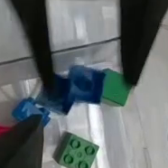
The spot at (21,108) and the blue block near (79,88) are 6.0 centimetres apart.
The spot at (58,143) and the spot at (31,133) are 22.5 centimetres apart.
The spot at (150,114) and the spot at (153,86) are 3.3 centimetres apart.
